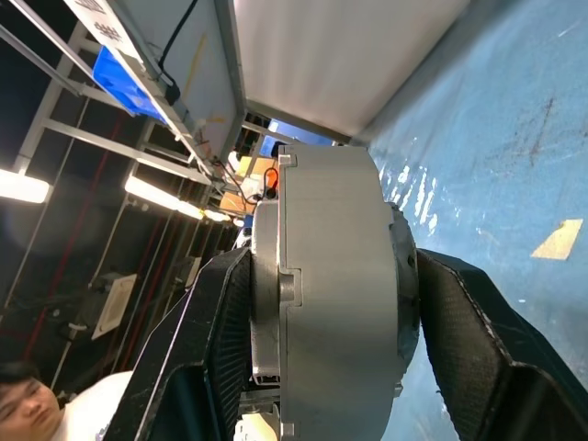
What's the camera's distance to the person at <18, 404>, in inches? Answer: 33.9 in
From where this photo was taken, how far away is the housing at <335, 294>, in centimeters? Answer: 7.9 cm
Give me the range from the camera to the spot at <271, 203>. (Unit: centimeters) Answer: 10.5 cm
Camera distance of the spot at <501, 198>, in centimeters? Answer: 30.0 cm
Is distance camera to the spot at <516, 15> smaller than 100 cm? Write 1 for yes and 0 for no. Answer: 1
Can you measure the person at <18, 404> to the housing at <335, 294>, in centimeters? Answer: 110.2 cm
